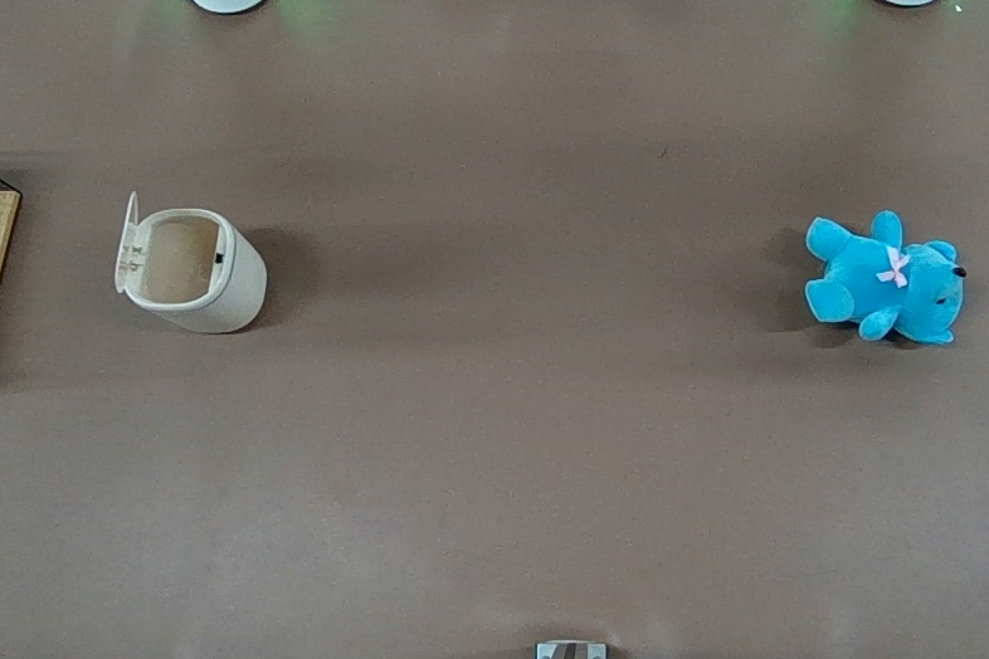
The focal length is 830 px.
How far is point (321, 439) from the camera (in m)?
1.061
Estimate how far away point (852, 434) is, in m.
1.045
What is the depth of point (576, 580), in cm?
99.4
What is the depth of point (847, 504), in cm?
101.7
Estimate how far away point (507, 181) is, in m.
1.183
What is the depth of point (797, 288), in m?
1.109
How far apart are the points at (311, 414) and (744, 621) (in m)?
0.592
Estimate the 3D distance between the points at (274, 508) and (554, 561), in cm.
35.3
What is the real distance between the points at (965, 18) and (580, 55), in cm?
58.8
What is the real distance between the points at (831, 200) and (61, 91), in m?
1.151
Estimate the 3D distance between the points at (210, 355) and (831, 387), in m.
0.816
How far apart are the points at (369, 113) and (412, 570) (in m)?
0.642
